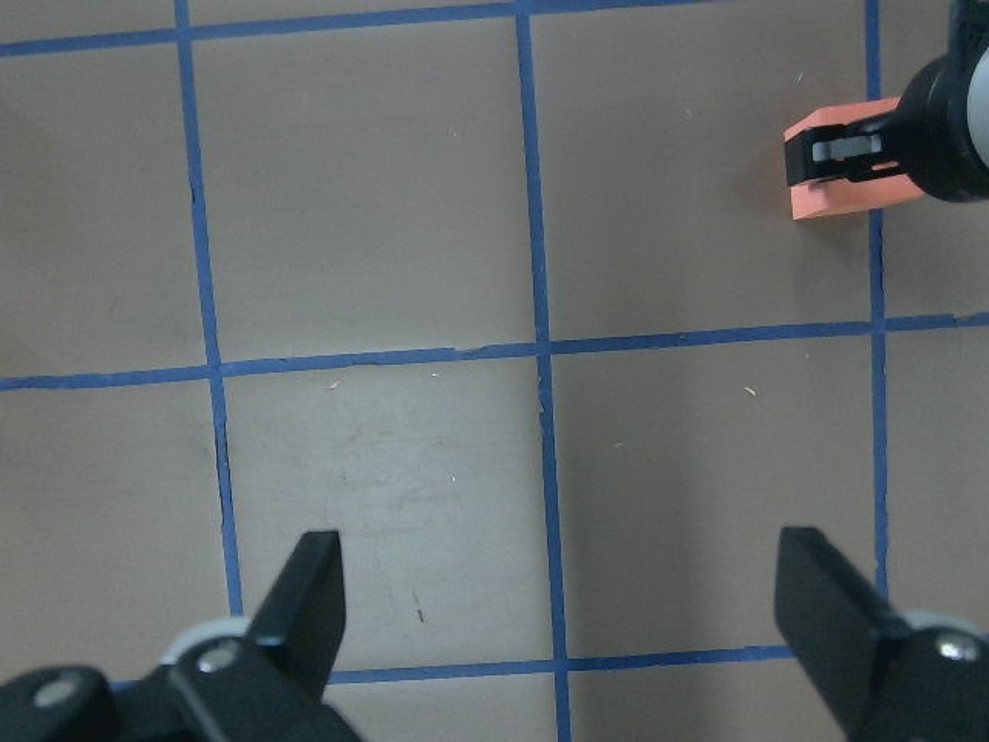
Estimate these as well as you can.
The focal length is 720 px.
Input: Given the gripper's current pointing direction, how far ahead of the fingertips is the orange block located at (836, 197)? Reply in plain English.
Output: Only counting the approach direction, the orange block located at (836, 197) is forward of the fingertip plane by 32.4 centimetres.
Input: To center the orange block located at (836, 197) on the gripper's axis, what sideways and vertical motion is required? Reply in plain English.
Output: The in-plane displacement from the gripper axis to the orange block located at (836, 197) amounts to 18.9 centimetres to the right and 8.3 centimetres up.
